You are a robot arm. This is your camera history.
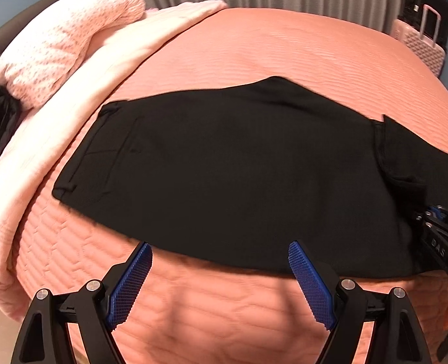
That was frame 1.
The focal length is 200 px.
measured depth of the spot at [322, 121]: 242 millimeters
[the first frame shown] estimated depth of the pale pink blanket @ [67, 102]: 337 millimeters
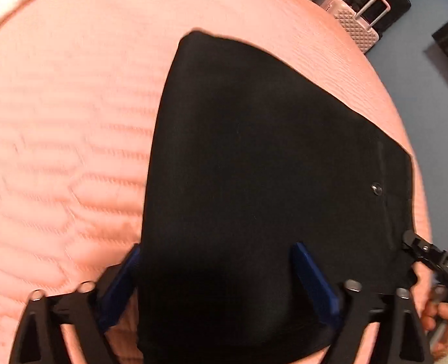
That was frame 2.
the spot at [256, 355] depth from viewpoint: 90 millimeters
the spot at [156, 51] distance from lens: 163 millimeters
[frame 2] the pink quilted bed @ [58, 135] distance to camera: 104 millimeters
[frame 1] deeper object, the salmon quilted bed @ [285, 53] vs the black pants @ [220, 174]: the salmon quilted bed
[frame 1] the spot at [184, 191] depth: 204 millimeters
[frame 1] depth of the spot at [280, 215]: 183 millimeters
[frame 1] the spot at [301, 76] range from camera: 331 millimeters
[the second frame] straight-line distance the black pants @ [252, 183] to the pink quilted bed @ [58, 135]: 142 millimeters
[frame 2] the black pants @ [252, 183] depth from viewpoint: 128 millimeters
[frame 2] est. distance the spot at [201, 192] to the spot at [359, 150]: 210 millimeters
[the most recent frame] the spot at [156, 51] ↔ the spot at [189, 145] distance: 125 millimeters
